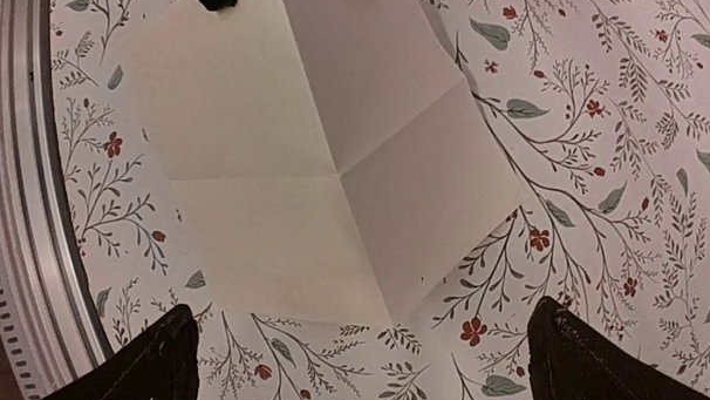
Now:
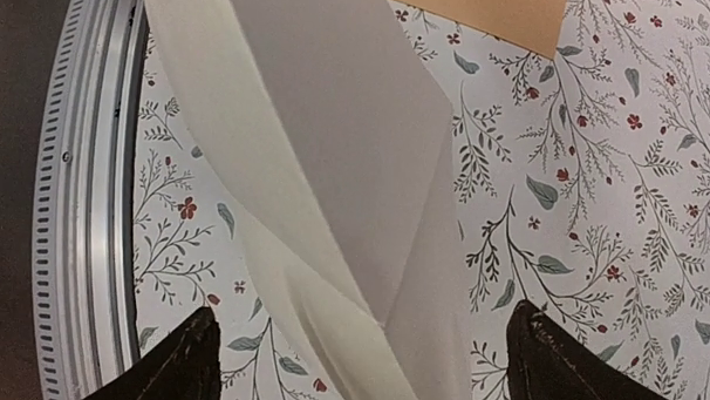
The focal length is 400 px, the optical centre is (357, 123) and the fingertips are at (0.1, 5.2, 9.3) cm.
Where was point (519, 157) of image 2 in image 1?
[456, 2]
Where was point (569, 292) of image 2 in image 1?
[552, 136]
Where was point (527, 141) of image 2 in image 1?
out of view
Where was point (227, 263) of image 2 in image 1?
[163, 190]
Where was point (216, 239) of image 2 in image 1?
[147, 168]
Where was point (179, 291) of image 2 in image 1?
[123, 238]
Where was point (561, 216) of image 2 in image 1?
[520, 55]
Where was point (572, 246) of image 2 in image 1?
[540, 85]
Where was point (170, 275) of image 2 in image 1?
[110, 223]
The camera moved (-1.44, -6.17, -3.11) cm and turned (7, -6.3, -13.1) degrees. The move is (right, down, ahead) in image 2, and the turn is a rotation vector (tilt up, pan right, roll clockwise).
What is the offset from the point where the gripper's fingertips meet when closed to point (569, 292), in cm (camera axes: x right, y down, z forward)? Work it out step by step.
Same point in image 1: (552, 136)
Lens distortion: too large to triangulate
Depth by eye ≈ 27.0 cm
Right of the camera ≈ 17.0 cm
Down from the camera ≈ 13.6 cm
Offset = (right, down, depth) − fingertips = (17.0, 13.6, 27.0) − (0.1, 5.2, 9.3) = (16.9, 8.4, 17.7) cm
Would closing now pinch that exact spot? no
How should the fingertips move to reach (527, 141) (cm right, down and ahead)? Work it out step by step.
Same point in image 1: out of view, so can't triangulate
Depth by eye ≈ 31.8 cm
Right of the camera ≈ 14.4 cm
Down from the camera ≈ 1.5 cm
Offset = (right, down, depth) − fingertips = (14.4, 1.5, 31.8) − (0.1, 5.2, 9.3) = (14.3, -3.7, 22.5) cm
Would closing now pinch that exact spot? no
